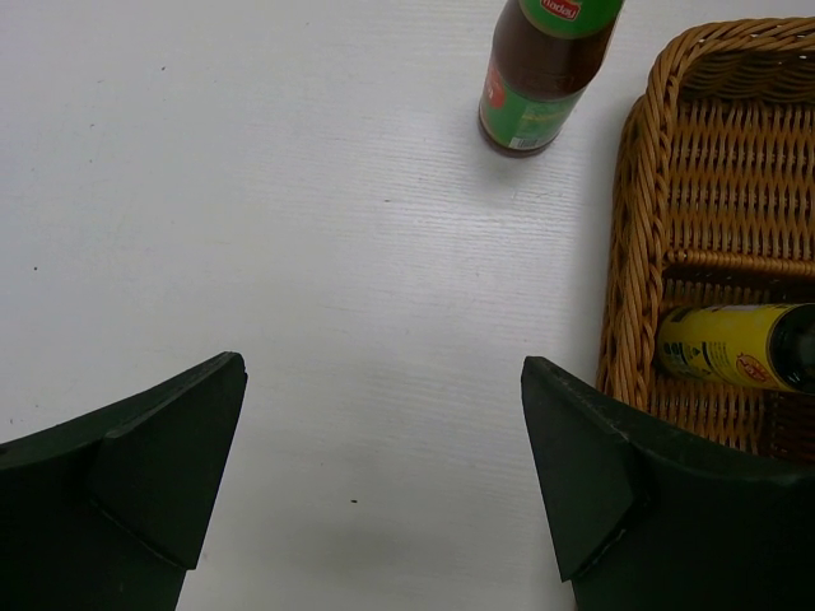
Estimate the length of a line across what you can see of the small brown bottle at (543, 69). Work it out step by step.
Physical size: about 4.7 cm
Edge pixels: (491, 52), (588, 85)
Size in the image = sqrt((588 - 491)^2 + (85 - 52)^2) = 102 px
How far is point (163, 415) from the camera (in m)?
0.101
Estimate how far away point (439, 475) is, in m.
0.318
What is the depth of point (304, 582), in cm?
32.3
